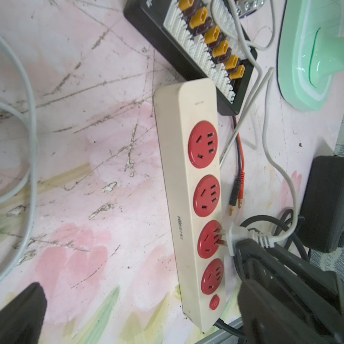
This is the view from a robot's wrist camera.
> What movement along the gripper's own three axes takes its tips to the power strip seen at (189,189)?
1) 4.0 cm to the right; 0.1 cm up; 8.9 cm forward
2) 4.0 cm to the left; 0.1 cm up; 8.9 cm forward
1
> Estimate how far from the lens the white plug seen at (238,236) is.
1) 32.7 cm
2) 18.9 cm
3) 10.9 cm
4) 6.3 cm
2
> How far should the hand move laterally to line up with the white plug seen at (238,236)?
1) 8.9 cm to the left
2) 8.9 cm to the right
2
